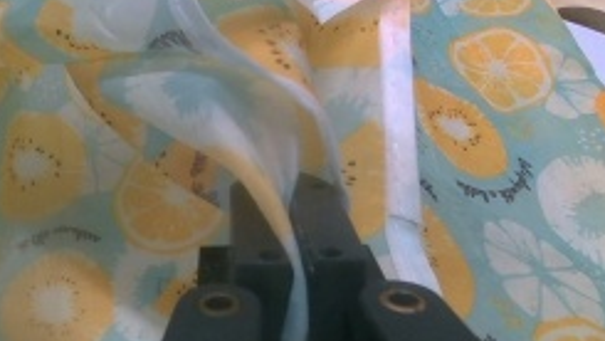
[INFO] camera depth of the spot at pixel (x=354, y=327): 7.5 cm
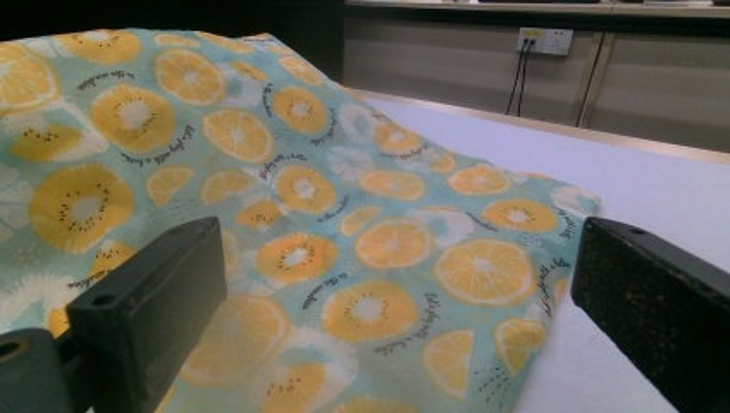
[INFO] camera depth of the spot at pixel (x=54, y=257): 19.1 cm
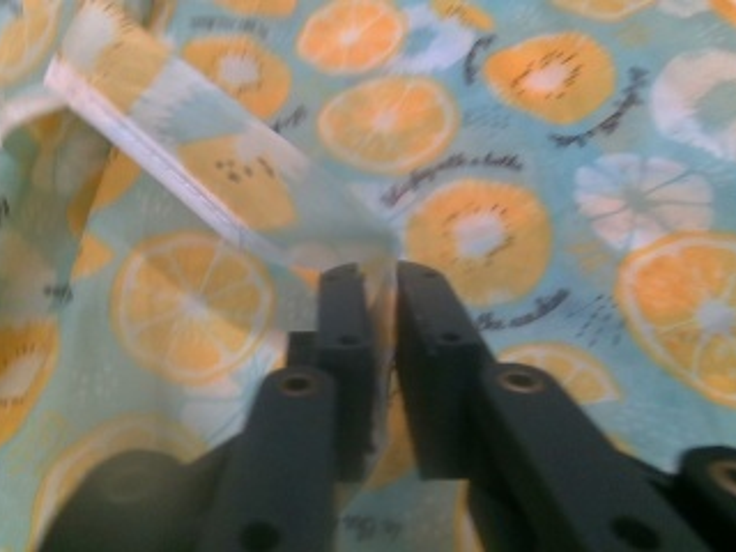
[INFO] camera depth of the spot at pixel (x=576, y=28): 20.9 cm
